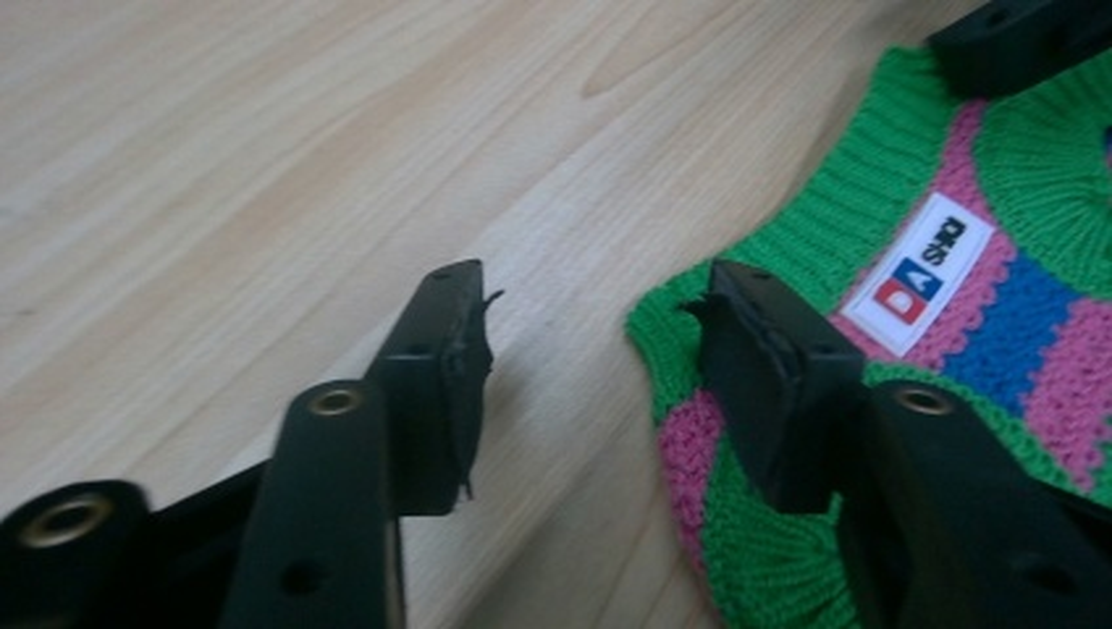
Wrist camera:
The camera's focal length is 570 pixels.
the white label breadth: 15 millimeters
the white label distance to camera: 115 millimeters
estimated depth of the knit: 111 millimeters
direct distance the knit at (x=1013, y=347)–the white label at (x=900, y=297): 22 millimeters
